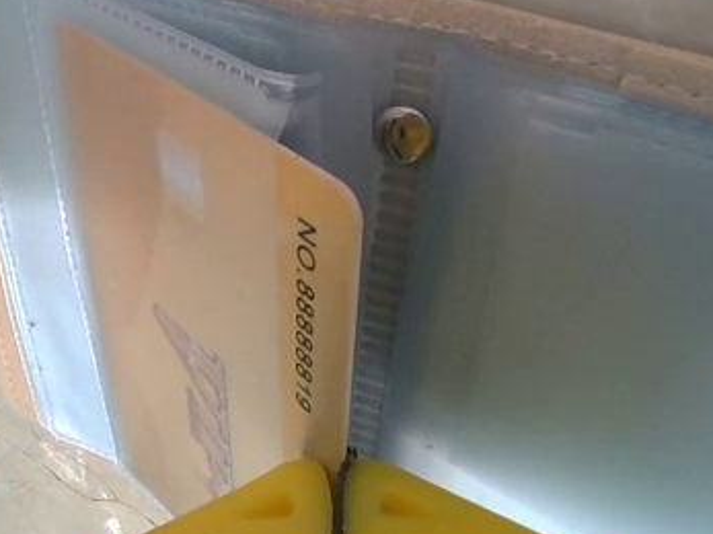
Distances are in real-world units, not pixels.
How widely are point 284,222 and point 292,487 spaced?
0.089 feet

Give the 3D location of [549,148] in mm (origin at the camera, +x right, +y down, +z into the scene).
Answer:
(20, -12, 82)

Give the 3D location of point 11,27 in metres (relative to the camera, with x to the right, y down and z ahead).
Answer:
(-0.049, -0.034, 0.110)

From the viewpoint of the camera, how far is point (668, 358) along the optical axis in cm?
8.8

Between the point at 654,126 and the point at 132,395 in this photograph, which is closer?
the point at 654,126

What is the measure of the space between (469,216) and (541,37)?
2.2 cm

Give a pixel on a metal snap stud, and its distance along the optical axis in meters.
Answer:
(399, 134), 0.089 meters

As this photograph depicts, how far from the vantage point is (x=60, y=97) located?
0.362ft

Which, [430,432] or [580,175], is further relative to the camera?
[430,432]

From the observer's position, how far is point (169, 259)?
0.107 m

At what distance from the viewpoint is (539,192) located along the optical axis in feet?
0.280

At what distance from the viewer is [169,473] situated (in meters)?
0.137

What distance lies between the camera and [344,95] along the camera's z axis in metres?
0.090

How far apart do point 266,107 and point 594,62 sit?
0.114 feet

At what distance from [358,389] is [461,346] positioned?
1.9 centimetres

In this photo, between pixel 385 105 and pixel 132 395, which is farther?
pixel 132 395

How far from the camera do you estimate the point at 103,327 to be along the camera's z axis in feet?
0.431

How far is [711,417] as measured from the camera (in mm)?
89
